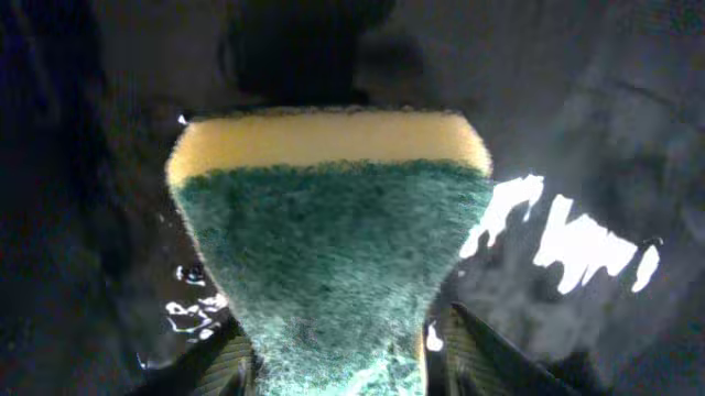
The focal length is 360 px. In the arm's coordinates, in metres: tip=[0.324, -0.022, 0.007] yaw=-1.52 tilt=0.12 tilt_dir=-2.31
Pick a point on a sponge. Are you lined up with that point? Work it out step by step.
Sponge: pixel (332, 197)
Where the gripper would land: (349, 325)
Error right in the image ≈ -0.004 m
Error up in the image ≈ 0.050 m
Image right, in the arm's axes = (cos(yaw), sin(yaw)) = (cos(-1.52), sin(-1.52)) = (0.051, -0.999)
Image up, in the arm's axes = (-sin(yaw), cos(yaw)) = (0.999, 0.051)
Move = error right * image right + error up * image up = -0.004 * (0.051, -0.999) + 0.050 * (0.999, 0.051) = (0.050, 0.007) m
Target = tip + move = (0.324, -0.022) + (0.050, 0.007) = (0.374, -0.015) m
Distance to move = sqrt(0.050^2 + 0.007^2) = 0.050 m
Lined up (within 0.02 m)? 0.050 >= 0.02, so no
